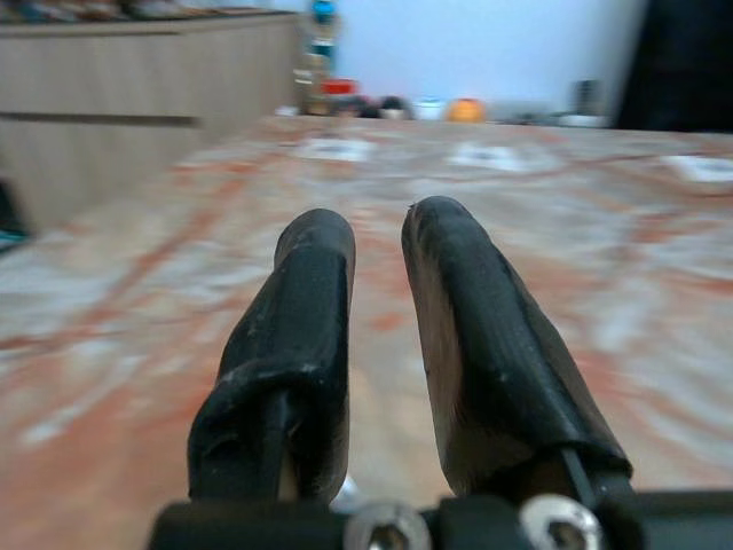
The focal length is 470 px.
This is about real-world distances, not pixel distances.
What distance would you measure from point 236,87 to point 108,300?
808mm

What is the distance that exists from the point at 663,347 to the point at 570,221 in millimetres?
193

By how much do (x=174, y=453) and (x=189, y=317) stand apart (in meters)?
0.12

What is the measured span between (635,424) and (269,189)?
429mm

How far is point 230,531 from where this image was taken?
0.05 meters

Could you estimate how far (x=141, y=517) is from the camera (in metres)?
0.20

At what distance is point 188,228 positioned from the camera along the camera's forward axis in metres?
0.45

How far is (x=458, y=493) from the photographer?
0.09m

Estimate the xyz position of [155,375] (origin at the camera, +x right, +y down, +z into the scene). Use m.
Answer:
(-0.124, 0.062, 0.273)

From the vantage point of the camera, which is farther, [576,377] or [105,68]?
[105,68]

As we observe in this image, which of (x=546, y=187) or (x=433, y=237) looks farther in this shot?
(x=546, y=187)

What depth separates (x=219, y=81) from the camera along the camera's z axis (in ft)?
3.14

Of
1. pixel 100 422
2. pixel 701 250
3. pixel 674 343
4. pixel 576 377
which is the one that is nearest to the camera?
pixel 576 377

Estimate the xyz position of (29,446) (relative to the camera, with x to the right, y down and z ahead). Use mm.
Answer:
(-167, 88, 230)

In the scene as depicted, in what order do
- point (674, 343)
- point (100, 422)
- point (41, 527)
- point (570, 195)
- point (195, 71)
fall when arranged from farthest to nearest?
point (195, 71)
point (570, 195)
point (674, 343)
point (100, 422)
point (41, 527)

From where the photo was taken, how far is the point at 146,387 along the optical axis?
264mm

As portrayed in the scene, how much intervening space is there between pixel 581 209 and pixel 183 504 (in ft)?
1.65

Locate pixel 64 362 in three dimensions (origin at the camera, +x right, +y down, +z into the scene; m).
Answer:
(-0.183, 0.057, 0.282)

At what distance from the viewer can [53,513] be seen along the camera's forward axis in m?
0.20

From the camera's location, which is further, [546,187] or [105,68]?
[105,68]

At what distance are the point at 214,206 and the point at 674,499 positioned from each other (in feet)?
1.61

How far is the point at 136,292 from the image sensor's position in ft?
1.15

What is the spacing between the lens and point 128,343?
29.8cm
